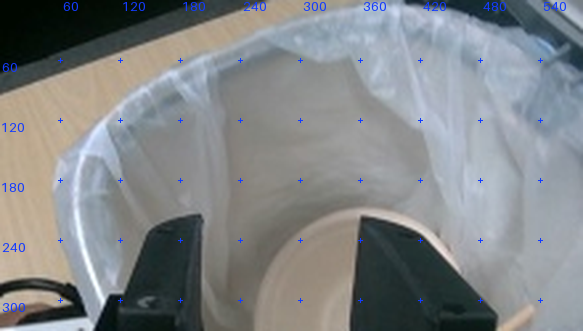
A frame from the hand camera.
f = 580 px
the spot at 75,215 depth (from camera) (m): 0.204
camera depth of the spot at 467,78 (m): 0.277
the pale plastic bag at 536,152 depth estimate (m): 0.258
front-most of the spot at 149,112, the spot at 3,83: spot at 149,112
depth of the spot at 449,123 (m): 0.287
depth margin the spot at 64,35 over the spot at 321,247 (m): 0.929
